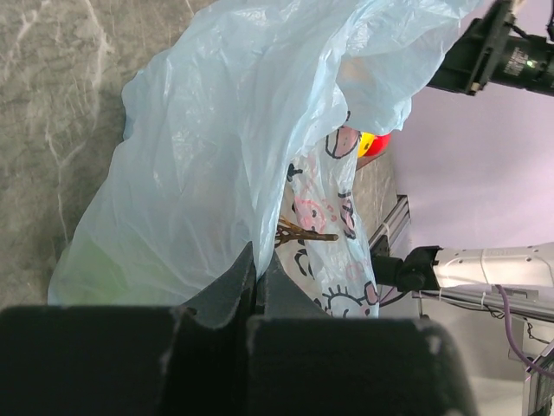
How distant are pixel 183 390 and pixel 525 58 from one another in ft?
1.727

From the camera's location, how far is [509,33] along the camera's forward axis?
39.5 centimetres

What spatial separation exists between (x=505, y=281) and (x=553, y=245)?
0.286 ft

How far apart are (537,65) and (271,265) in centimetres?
47.5

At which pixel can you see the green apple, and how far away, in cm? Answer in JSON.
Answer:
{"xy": [95, 273], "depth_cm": 25.3}

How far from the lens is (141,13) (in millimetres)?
314

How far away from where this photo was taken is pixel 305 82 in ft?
0.455

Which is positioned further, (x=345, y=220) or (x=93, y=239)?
(x=345, y=220)

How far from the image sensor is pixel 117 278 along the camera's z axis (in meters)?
0.243

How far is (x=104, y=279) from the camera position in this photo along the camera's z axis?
249 millimetres

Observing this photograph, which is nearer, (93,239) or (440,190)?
(93,239)

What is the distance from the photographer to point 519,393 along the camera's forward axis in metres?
1.059

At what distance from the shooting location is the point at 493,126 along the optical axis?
746 millimetres

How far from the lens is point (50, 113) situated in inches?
10.21

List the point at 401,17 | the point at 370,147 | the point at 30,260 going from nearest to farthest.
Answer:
1. the point at 401,17
2. the point at 30,260
3. the point at 370,147

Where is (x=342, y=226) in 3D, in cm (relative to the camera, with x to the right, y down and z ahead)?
(5.8, 1.4, 29.8)

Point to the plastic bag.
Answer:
(216,147)

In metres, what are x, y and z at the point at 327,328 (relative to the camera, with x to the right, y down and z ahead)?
(0.005, 0.011, 0.033)

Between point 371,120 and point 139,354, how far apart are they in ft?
0.775
